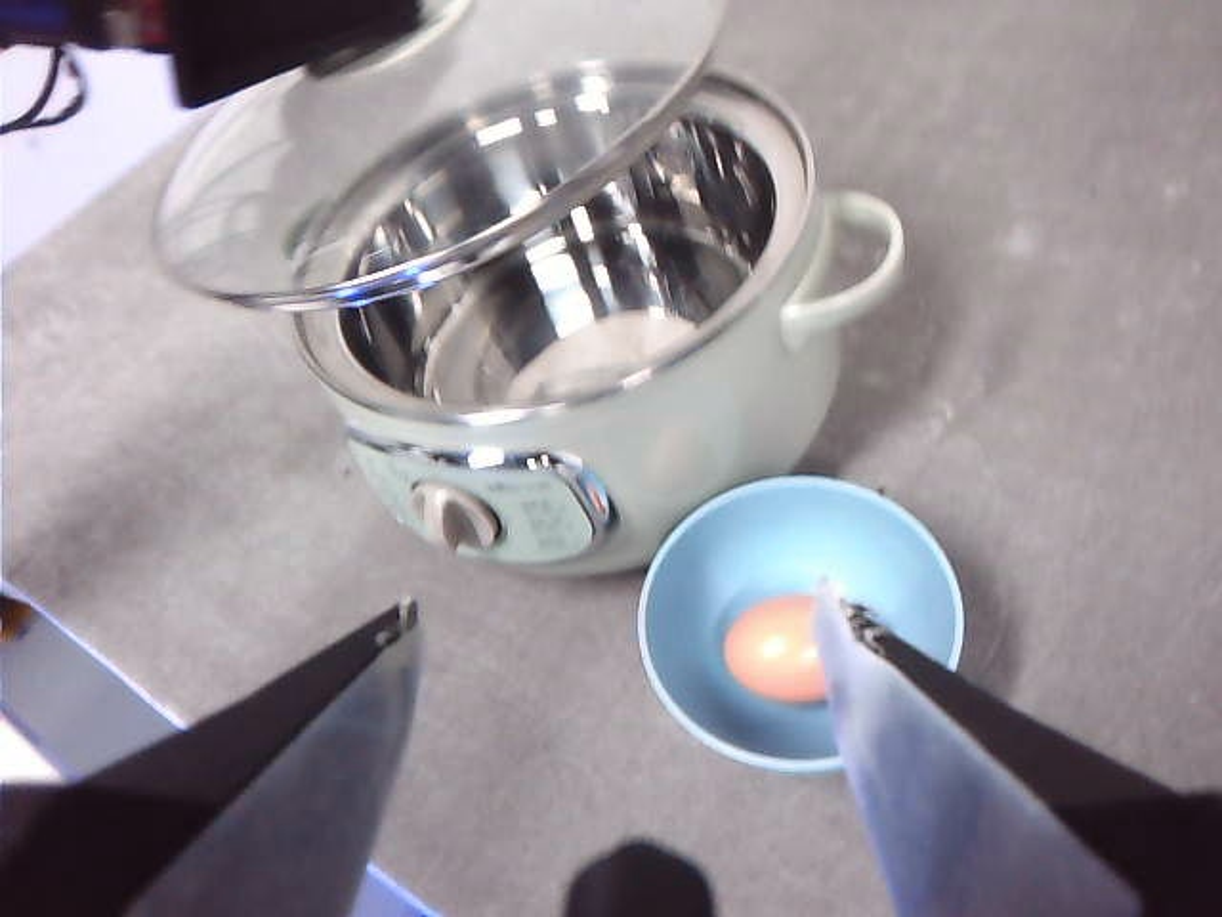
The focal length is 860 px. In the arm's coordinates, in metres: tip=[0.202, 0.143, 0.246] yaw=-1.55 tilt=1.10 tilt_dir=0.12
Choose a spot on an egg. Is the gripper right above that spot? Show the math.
Egg: at (778, 648)
Spot straight below the gripper: below the image
Error right in the image ~ 0.023 m
Error up in the image ~ 0.096 m
Image right, in the arm's axes = (cos(yaw), sin(yaw)) = (cos(-1.55), sin(-1.55)) = (0.021, -1.000)
Image up, in the arm's axes = (-sin(yaw), cos(yaw)) = (1.000, 0.021)
Move = error right * image right + error up * image up = 0.023 * (0.021, -1.000) + 0.096 * (1.000, 0.021) = (0.096, -0.021) m
Goal = tip + move = (0.202, 0.143) + (0.096, -0.021) = (0.298, 0.122) m
Length of the move = sqrt(0.096**2 + (-0.021)**2) = 0.098 m
Lined up (within 0.02 m)? 0.098 >= 0.02, so no
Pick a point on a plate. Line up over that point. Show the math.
Plate: at (860, 554)
Spot straight below the gripper: below the image
Error right in the image ~ 0.062 m
Error up in the image ~ 0.138 m
Image right, in the arm's axes = (cos(yaw), sin(yaw)) = (cos(-1.55), sin(-1.55)) = (0.021, -1.000)
Image up, in the arm's axes = (-sin(yaw), cos(yaw)) = (1.000, 0.021)
Move = error right * image right + error up * image up = 0.062 * (0.021, -1.000) + 0.138 * (1.000, 0.021) = (0.139, -0.059) m
Goal = tip + move = (0.202, 0.143) + (0.139, -0.059) = (0.341, 0.084) m
Length of the move = sqrt(0.139**2 + (-0.059)**2) = 0.151 m
Already lined up (within 0.02 m)? 0.151 >= 0.02, so no
